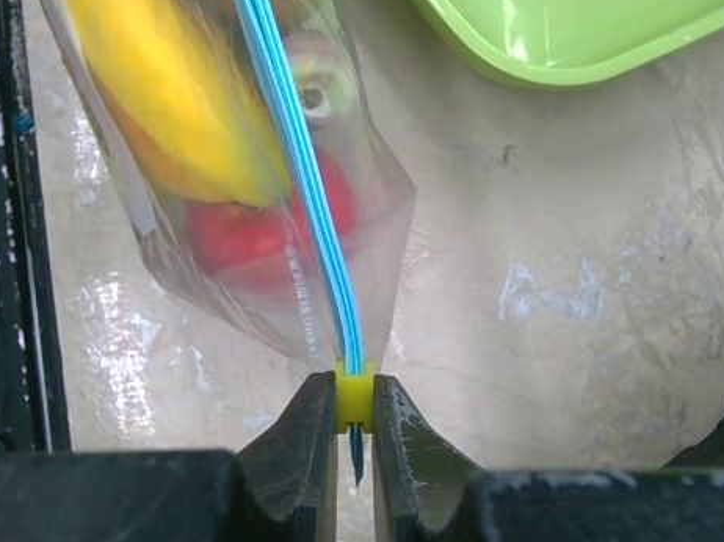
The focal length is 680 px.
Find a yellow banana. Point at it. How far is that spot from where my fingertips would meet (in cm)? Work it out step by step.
Where the fingertips would meet: at (357, 383), depth ≈ 14.6 cm
Yellow banana: at (177, 93), depth ≈ 21.4 cm
Ahead = object depth - fingertip depth = 21.4 - 14.6 = 6.8 cm
Right of the fingertips ≈ -5.8 cm
Down from the fingertips ≈ -7.4 cm
Total distance = sqrt(ahead^2 + right^2 + down^2) = sqrt(6.8^2 + (-5.8)^2 + (-7.4)^2) = 11.6 cm
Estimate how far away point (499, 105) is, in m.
0.387
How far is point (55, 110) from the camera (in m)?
0.373
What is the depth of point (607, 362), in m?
0.371
